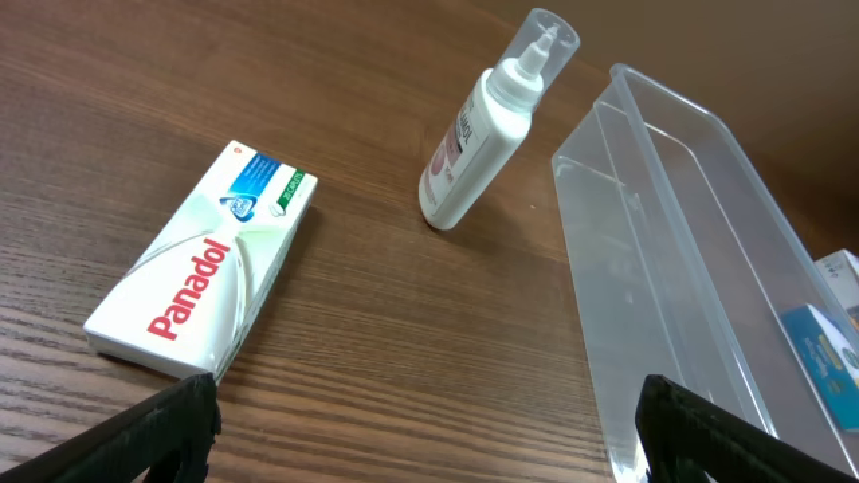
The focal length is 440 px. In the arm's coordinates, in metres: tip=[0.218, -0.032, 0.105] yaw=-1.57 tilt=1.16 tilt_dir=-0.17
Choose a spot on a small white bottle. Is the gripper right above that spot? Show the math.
Small white bottle: at (490, 126)
Where the gripper would land: below the image
Offset right in the image ≈ 0.047 m
Offset up in the image ≈ 0.161 m
Image right, in the arm's axes = (cos(yaw), sin(yaw)) = (cos(-1.57), sin(-1.57)) = (0.001, -1.000)
Image up, in the arm's axes = (-sin(yaw), cos(yaw)) = (1.000, 0.001)
Move = offset right × image right + offset up × image up = 0.047 × (0.001, -1.000) + 0.161 × (1.000, 0.001) = (0.161, -0.047) m
Goal = tip + move = (0.218, -0.032) + (0.161, -0.047) = (0.379, -0.079) m
Distance to move = √(0.161² + (-0.047)²) = 0.168 m
Lined up (within 0.02 m)? 0.168 ≥ 0.02, so no
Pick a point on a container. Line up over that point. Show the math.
Container: at (693, 266)
Where the gripper would land: below the image
Offset right in the image ≈ 0.165 m
Offset up in the image ≈ 0.101 m
Image right, in the arm's axes = (cos(yaw), sin(yaw)) = (cos(-1.57), sin(-1.57)) = (0.001, -1.000)
Image up, in the arm's axes = (-sin(yaw), cos(yaw)) = (1.000, 0.001)
Move = offset right × image right + offset up × image up = 0.165 × (0.001, -1.000) + 0.101 × (1.000, 0.001) = (0.101, -0.165) m
Goal = tip + move = (0.218, -0.032) + (0.101, -0.165) = (0.319, -0.197) m
Distance to move = √(0.101² + (-0.165)²) = 0.193 m
Lined up to begin with (within 0.02 m)? 0.193 ≥ 0.02, so no
